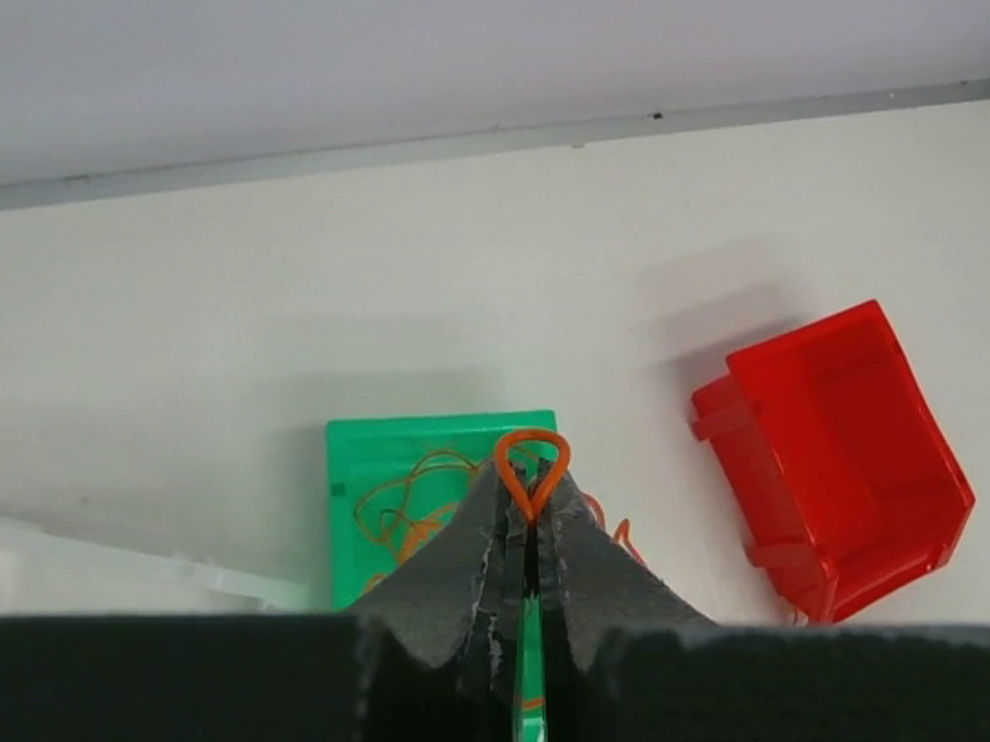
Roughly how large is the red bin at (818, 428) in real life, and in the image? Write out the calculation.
Actual size ≈ 17.8 cm
Edges: (770, 340), (892, 590)
Apparent size = √((892 − 770)² + (590 − 340)²) = 278 px
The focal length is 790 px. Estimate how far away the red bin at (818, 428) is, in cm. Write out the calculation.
Depth = focal length × actual size / apparent size = 790 × 17.8 / 278 = 50.6 cm
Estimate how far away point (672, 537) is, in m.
0.508
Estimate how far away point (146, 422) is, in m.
0.444
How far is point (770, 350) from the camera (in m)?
0.471
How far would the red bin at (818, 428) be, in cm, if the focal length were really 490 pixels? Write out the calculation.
Depth = focal length × actual size / apparent size = 490 × 17.8 / 278 = 31.4 cm
